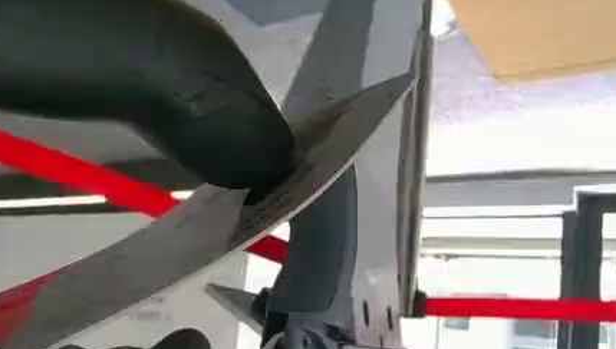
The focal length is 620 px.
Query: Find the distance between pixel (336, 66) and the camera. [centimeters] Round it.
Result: Around 126 cm.
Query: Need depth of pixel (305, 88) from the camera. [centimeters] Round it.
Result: 128 cm or so.
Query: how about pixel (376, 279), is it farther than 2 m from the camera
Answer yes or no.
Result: No
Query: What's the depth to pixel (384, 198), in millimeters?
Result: About 1274 mm from the camera.
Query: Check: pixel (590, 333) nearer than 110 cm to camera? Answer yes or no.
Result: No
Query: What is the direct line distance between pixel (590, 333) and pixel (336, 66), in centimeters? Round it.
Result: Roughly 219 cm.
